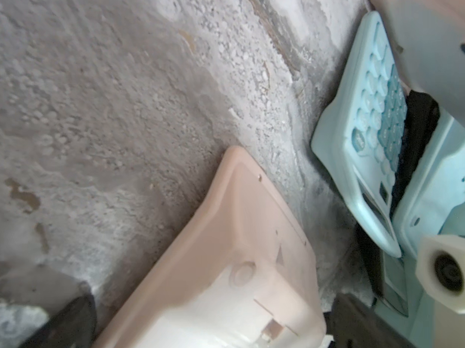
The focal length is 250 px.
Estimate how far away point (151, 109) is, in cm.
9.8
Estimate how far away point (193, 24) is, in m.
0.103
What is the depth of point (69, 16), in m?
0.077
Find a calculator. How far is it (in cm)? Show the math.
Position in the image: (360, 126)
Edges: (355, 218), (363, 17)
Span in the image = √((363 - 355)² + (218 - 17)²) = 201 px
True span ≈ 13.3 cm
Distance from the camera = focal length × true span / span in the image = 250 × 13.3 / 201 = 16.5 cm
